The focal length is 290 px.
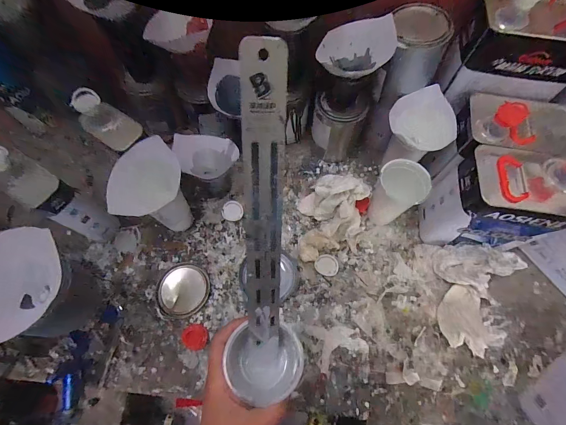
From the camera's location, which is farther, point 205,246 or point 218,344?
point 205,246

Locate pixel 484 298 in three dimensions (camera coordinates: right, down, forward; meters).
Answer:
(0.370, 0.157, 0.531)

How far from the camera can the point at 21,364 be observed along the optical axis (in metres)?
0.50

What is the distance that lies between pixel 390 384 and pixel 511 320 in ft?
0.85

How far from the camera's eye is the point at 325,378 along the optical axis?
1.624 ft

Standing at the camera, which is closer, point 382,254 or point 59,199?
point 59,199

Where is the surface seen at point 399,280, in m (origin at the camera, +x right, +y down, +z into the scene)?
(0.225, 0.131, 0.557)

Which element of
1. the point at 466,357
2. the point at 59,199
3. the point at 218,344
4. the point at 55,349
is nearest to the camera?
the point at 218,344

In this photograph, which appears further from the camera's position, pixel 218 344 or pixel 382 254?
pixel 382 254

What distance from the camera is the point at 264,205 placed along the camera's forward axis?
0.24 m

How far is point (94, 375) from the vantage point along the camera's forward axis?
49.6 cm

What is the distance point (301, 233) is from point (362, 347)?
23.5cm

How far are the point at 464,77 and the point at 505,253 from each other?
34.3 centimetres

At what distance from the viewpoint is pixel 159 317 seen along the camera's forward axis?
52.5cm

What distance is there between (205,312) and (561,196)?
618mm

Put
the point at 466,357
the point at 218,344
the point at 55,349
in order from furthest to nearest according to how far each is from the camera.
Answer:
the point at 466,357, the point at 55,349, the point at 218,344

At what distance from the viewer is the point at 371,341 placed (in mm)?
518

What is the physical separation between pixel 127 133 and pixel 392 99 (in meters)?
0.48

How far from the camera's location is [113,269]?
0.57 m

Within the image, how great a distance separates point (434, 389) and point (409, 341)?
0.08 metres

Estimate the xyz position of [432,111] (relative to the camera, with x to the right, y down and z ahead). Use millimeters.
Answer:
(280, -188, 540)

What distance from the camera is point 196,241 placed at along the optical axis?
0.59m

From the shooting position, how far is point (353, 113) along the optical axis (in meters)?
0.56
